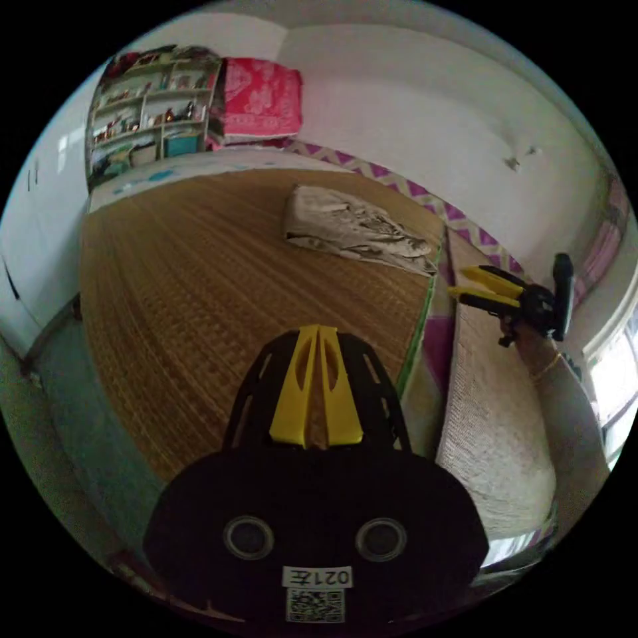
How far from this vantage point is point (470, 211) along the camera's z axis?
1.154 meters

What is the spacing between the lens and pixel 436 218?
48.43 inches

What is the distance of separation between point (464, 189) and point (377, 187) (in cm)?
80.8

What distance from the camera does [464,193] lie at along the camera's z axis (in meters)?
1.083

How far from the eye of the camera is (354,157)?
1.249 m

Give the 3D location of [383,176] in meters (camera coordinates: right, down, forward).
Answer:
(0.535, -1.294, 1.288)

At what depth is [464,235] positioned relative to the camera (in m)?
1.292

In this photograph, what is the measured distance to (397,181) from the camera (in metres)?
1.281

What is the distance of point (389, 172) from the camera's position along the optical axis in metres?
1.250

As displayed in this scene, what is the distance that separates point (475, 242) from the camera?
4.180 feet

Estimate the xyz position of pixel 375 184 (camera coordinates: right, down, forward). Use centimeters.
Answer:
(42.6, -112.1, 122.3)

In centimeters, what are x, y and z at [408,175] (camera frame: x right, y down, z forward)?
(74.1, -128.2, 121.4)

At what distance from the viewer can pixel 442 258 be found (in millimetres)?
795
